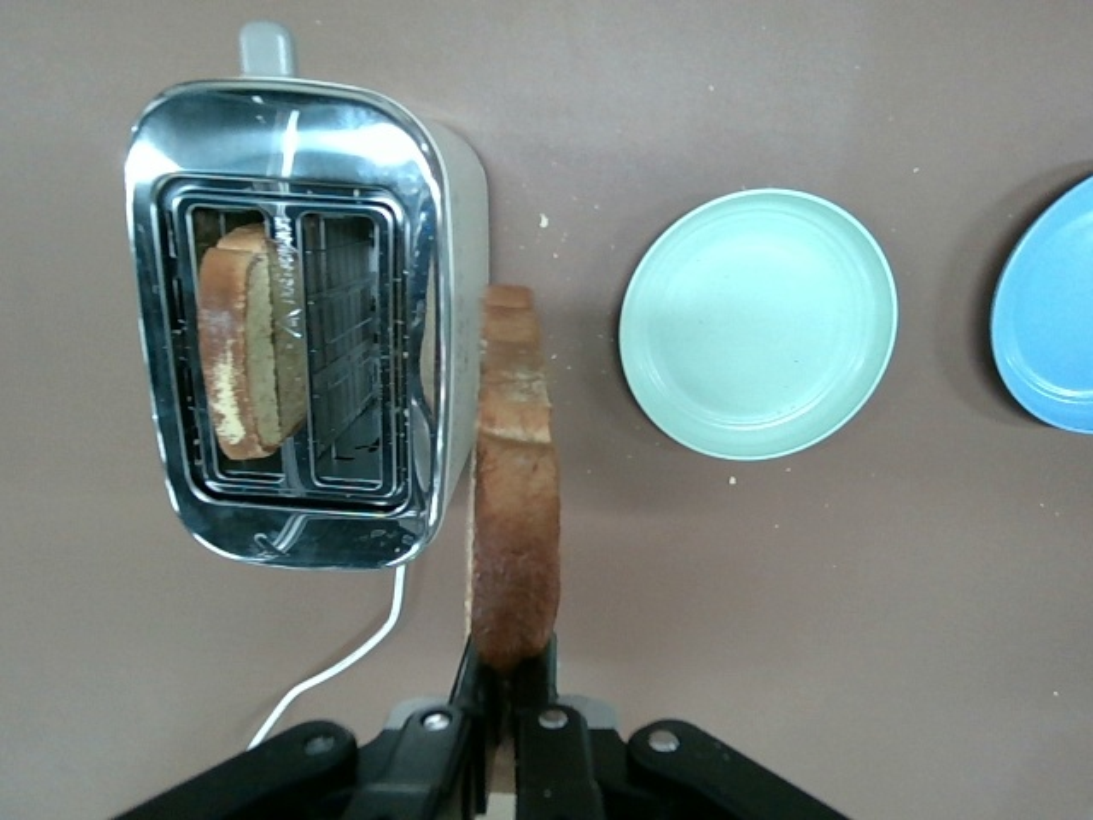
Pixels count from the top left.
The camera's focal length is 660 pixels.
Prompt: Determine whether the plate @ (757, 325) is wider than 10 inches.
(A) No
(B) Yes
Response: A

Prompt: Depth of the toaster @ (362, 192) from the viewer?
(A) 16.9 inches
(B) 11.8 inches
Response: B

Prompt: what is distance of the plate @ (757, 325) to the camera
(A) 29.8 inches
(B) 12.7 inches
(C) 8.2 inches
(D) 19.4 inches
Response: D

